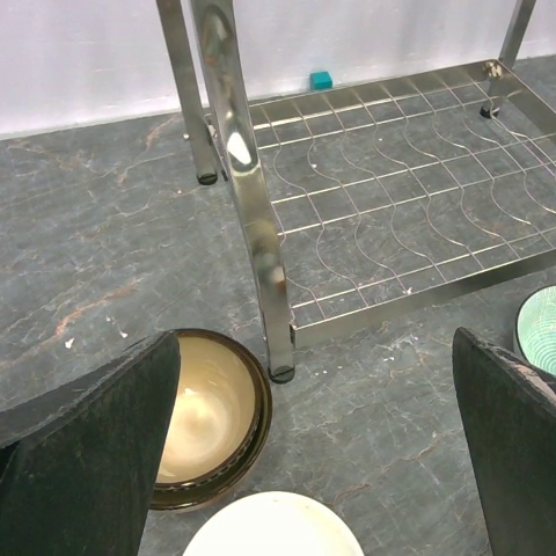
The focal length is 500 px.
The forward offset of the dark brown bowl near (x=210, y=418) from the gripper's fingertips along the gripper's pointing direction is eighty-one millimetres.
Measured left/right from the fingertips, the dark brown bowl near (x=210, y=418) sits eighty-two millimetres left.
